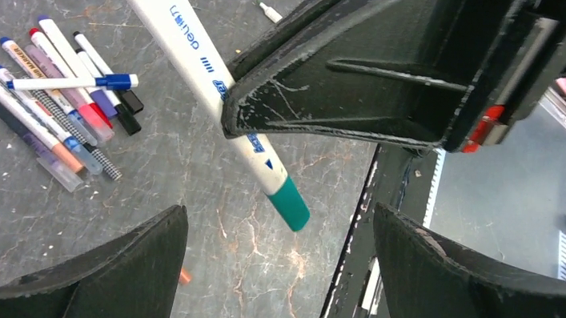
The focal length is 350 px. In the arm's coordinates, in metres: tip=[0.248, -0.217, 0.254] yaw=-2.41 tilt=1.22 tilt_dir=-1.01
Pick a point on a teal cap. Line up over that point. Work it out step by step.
Teal cap: at (286, 199)
Spot straight below the gripper: (278, 210)
Error right in the picture: about -0.001 m
Error up in the picture: about 0.002 m
Picture right, in the arm's axes = (cos(yaw), sin(yaw)) = (cos(-2.41), sin(-2.41)) = (-0.744, -0.668)
Picture up, in the arm's axes = (-sin(yaw), cos(yaw)) = (0.668, -0.744)
Move = error right * picture right + error up * picture up = -0.001 * (-0.744, -0.668) + 0.002 * (0.668, -0.744) = (0.002, -0.001) m
Goal = tip + move = (0.248, -0.217) + (0.002, -0.001) = (0.250, -0.218) m
Length of the move = sqrt(0.002^2 + (-0.001)^2) = 0.002 m
Lined up before moving (within 0.02 m)? 0.002 < 0.02, so yes
